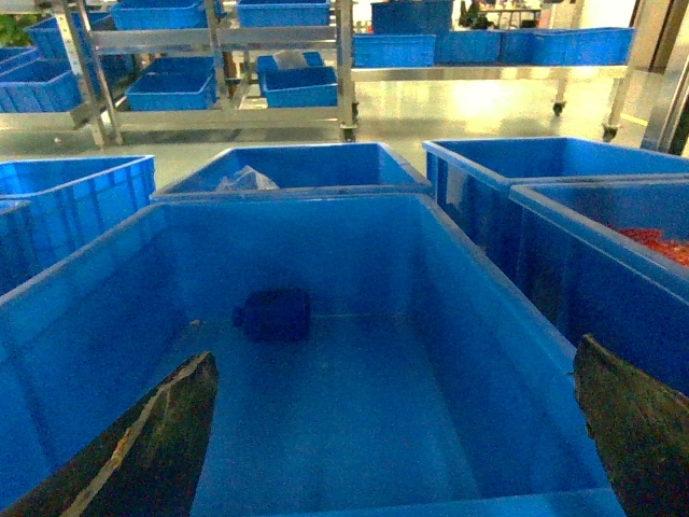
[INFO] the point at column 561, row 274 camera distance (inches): 16.6
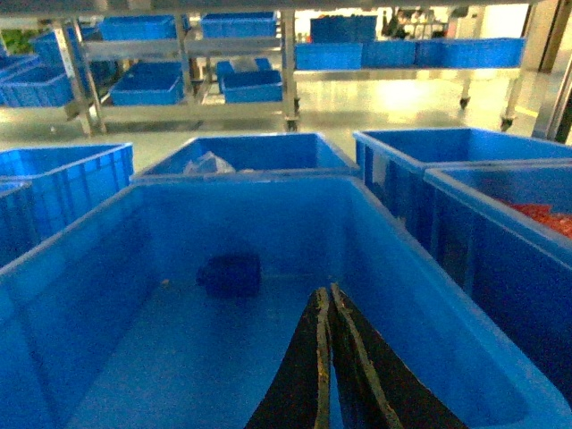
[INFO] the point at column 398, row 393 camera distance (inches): 2.6
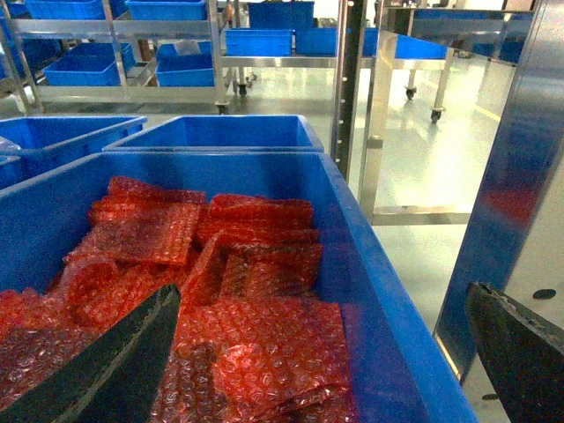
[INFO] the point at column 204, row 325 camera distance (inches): 10.5
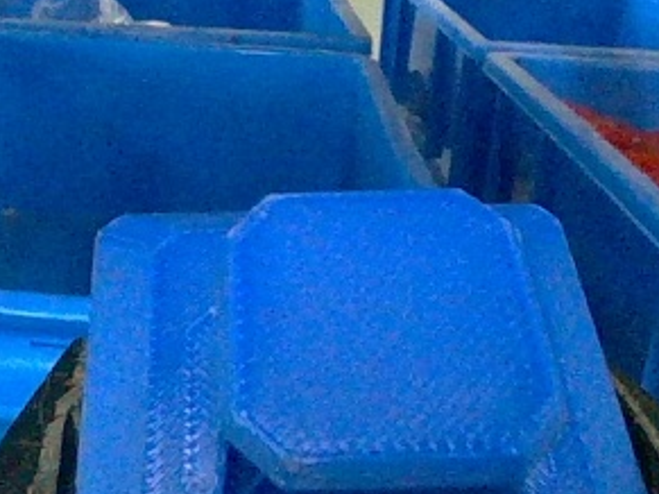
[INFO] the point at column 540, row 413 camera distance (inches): 2.7
